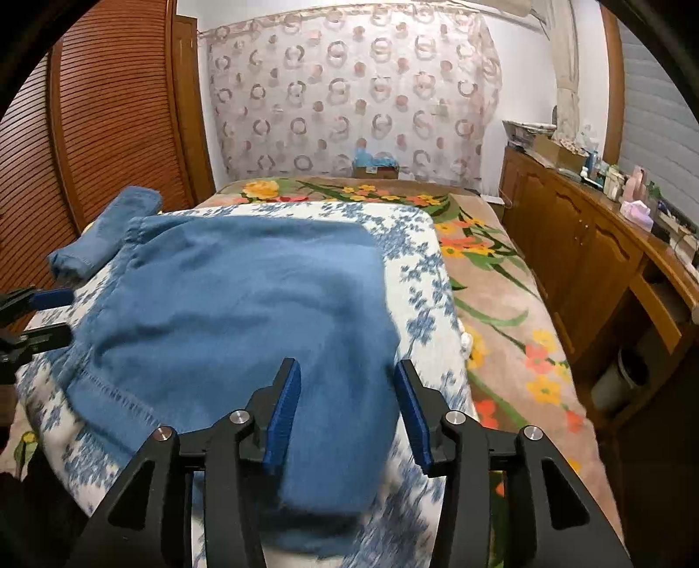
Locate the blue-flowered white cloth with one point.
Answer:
(430, 280)

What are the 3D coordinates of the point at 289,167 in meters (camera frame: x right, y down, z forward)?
(-0.444, -1.011, 1.908)

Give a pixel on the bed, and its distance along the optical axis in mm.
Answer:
(503, 315), 563 mm

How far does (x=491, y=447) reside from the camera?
0.065m

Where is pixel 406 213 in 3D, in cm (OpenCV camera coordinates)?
(8.9, -12.6, 38.8)

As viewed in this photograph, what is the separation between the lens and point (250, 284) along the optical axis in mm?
193

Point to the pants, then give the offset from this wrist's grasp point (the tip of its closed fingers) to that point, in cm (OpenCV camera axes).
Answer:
[245,315], offset (-6.8, -2.5, 4.2)

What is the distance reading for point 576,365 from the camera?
826 millimetres

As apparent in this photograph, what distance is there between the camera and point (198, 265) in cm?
20.7

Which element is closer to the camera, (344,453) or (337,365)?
(344,453)

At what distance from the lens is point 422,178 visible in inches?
70.87

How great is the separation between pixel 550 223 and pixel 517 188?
477mm

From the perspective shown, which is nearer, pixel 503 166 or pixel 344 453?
pixel 344 453

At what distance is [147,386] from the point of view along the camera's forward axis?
13.5cm

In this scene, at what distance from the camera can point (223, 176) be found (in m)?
2.016

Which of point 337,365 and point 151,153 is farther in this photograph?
point 151,153

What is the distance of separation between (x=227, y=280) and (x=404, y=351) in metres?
0.143

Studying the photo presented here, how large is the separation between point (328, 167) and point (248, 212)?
1685 millimetres

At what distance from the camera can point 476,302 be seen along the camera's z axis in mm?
596

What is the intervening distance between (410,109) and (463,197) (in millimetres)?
863
